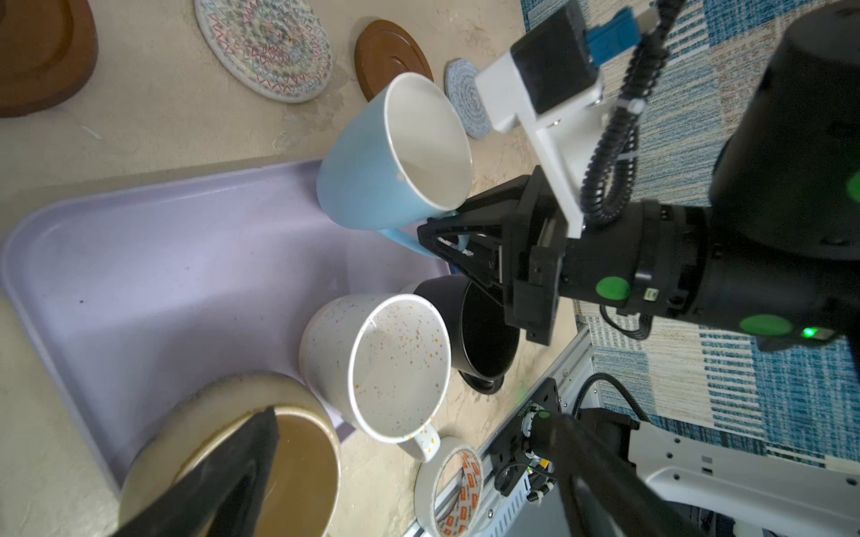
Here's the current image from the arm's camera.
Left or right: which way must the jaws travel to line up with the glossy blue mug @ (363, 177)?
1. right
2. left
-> 2. left
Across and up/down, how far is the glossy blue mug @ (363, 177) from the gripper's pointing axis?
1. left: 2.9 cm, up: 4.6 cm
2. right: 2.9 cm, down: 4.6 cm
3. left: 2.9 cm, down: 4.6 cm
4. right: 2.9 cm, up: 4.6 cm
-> 1. left: 2.9 cm, up: 4.6 cm
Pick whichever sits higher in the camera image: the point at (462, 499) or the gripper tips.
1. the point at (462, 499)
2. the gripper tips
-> 2. the gripper tips
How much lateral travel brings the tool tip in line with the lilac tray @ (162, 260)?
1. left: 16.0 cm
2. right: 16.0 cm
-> 1. left: 16.0 cm
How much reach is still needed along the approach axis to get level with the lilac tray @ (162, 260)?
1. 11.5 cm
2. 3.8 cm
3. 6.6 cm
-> 1. 11.5 cm
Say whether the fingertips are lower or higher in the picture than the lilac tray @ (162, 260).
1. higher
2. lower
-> 2. lower
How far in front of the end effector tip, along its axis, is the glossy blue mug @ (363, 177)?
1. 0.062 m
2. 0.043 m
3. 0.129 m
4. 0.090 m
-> 3. 0.129 m
